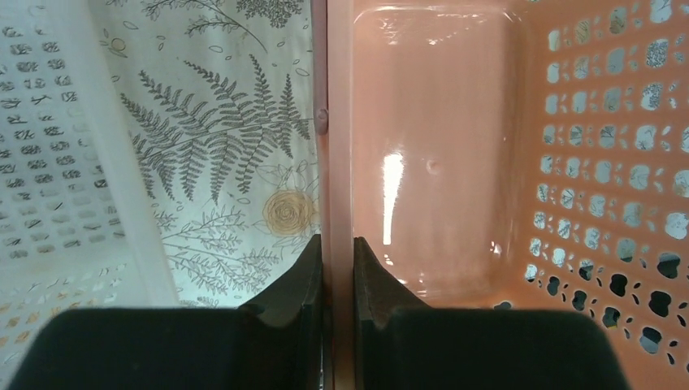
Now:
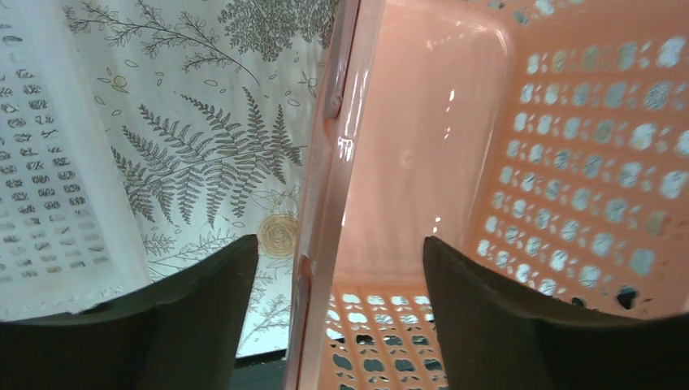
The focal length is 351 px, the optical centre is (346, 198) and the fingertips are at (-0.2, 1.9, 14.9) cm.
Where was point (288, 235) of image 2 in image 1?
[295, 212]
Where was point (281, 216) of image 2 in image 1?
[288, 192]
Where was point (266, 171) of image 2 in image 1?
[272, 144]
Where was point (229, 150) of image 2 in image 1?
[234, 122]
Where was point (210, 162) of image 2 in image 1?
[215, 134]
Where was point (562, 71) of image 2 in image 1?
[588, 40]
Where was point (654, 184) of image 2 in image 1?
out of view
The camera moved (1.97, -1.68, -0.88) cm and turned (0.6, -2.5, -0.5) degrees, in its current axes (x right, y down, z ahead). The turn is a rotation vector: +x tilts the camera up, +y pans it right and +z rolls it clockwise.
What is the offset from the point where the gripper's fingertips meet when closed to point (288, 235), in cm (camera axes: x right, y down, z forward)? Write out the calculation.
Same point in image 1: (295, 212)
Lens distortion: small
Without the rotation = (295, 212) rotated by (-0.6, 2.5, 0.5) degrees = (310, 215)
Shift in x = 310 - 288 = 22 px
Pixels from centre = 310 - 346 = -36 px
Depth = (focal length * move right - pixels from centre * move ahead) / shift = (351 * 1.97 - (-36) * (-0.88)) / 22 = (691.47 - 31.68) / 22 = 659.79 / 22 = 30.0 cm
Right of the camera = (x - centre x) * depth / focal length = (288 - 346) * 30.0 / 351 = -5.0 cm
Down from the camera = (y - centre y) * depth / focal length = (235 - 198) * 30.0 / 351 = 3.2 cm
From the fingertips = (right, down, depth) - fingertips = (-5.0, 3.2, 30.0) - (-0.2, 1.9, 14.9) = (-4.8, 1.3, 15.1) cm
Between the fingers? no
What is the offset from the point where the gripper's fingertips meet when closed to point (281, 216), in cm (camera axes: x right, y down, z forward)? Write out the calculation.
Same point in image 1: (288, 192)
Lens distortion: small
Without the rotation = (288, 192) rotated by (-0.6, 2.5, 0.5) degrees = (304, 195)
Shift in x = 304 - 281 = 23 px
Pixels from centre = 304 - 346 = -42 px
Depth = (focal length * move right - pixels from centre * move ahead) / shift = (351 * 1.97 - (-42) * (-0.88)) / 23 = (691.47 - 36.96) / 23 = 654.51 / 23 = 28.5 cm
Right of the camera = (x - centre x) * depth / focal length = (281 - 346) * 28.5 / 351 = -5.3 cm
Down from the camera = (y - centre y) * depth / focal length = (216 - 198) * 28.5 / 351 = 1.5 cm
From the fingertips = (right, down, depth) - fingertips = (-5.3, 1.5, 28.5) - (-0.2, 1.9, 14.9) = (-5.1, -0.4, 13.6) cm
Between the fingers? no
